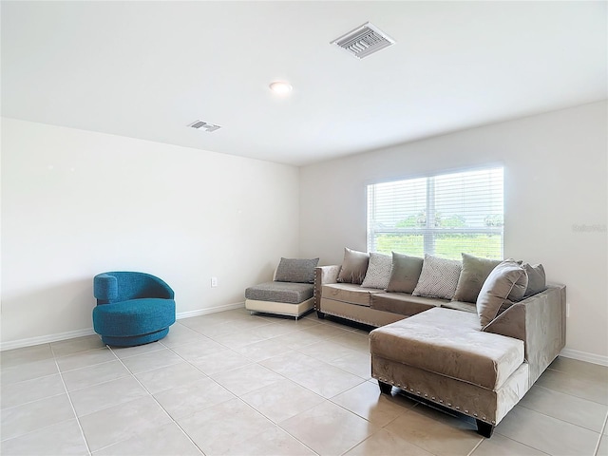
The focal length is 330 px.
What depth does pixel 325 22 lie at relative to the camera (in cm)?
184

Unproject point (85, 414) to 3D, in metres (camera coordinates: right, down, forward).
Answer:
(-1.44, 1.23, 2.17)

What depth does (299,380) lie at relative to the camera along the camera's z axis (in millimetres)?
2646

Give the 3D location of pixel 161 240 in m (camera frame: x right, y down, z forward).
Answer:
(-1.90, 0.17, 4.38)

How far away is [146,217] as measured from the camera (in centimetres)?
425

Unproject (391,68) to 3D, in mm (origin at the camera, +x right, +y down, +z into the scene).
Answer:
(634, -1147, 2373)

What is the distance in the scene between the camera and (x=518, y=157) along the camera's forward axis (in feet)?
11.2

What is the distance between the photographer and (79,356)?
3176 mm

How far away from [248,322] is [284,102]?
2.81 metres

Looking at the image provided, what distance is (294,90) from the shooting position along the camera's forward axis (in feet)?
8.98

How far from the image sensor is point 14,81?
255 centimetres

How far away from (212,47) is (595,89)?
3069 millimetres

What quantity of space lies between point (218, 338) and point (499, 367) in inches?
111

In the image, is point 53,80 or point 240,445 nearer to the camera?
point 240,445

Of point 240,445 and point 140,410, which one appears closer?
point 240,445

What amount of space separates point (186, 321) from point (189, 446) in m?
2.74

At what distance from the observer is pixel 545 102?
2982 mm

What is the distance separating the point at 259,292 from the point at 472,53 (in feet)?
11.8

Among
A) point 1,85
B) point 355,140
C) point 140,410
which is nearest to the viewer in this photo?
point 140,410

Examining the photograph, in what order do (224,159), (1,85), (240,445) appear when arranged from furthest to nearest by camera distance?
(224,159) → (1,85) → (240,445)

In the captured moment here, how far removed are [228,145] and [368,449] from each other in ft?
12.6

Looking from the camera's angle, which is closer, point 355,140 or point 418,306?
point 418,306

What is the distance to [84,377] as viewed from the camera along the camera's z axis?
2.73 m
